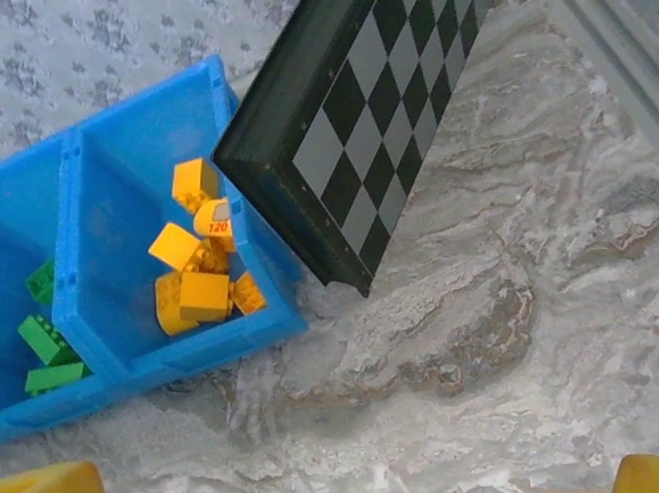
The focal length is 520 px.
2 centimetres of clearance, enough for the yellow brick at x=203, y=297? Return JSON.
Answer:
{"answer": false}
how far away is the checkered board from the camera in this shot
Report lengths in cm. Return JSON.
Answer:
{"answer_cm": 34.2}
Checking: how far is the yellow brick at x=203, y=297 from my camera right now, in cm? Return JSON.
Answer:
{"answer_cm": 43.3}
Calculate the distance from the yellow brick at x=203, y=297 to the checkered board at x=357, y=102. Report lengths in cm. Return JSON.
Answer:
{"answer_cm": 20.4}
